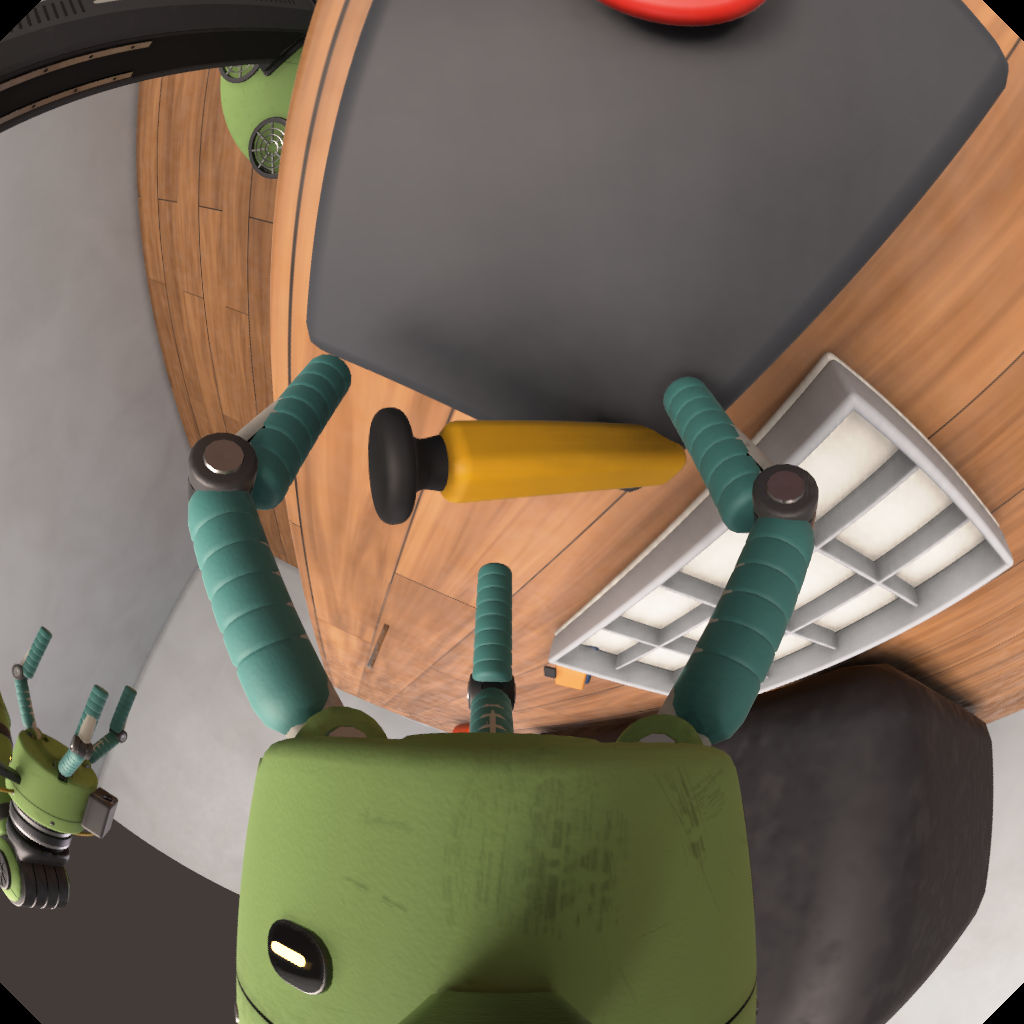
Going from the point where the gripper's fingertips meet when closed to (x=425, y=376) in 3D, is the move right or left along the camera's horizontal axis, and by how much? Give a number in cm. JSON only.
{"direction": "left", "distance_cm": 2.7}

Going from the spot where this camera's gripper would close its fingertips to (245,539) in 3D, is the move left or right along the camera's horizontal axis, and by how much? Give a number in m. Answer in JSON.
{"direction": "left", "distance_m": 0.041}

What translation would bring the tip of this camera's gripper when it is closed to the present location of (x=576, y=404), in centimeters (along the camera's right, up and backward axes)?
(2.3, 1.8, -0.2)

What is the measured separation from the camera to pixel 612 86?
0.056 metres

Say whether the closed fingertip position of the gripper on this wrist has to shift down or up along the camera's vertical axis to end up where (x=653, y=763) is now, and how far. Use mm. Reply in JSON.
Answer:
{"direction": "down", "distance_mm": 42}

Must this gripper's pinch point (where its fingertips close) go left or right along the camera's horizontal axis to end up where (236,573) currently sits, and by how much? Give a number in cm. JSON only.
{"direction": "left", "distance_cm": 4.0}

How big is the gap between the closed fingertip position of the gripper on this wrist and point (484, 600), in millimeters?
56

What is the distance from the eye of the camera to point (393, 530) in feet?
1.345

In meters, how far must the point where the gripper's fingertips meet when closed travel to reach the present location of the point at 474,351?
0.035

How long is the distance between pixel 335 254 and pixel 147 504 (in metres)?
2.473

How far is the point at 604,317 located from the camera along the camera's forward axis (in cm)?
10.5

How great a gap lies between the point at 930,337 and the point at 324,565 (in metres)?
0.657

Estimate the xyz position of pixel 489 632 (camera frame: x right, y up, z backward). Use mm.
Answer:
(-8, -43, -144)

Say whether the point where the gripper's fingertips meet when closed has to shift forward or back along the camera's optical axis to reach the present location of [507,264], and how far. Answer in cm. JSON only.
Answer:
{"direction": "back", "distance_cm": 3.0}

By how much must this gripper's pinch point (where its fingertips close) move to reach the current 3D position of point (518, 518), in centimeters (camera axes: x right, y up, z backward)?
(0.8, -2.2, -21.1)

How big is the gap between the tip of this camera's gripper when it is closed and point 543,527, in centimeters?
21.6

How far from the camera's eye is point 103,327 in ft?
3.039

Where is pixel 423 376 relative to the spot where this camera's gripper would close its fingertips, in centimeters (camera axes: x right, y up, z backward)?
(-2.8, 3.0, -0.8)

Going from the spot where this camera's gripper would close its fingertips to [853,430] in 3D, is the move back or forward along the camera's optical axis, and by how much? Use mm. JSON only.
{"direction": "forward", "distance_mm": 51}
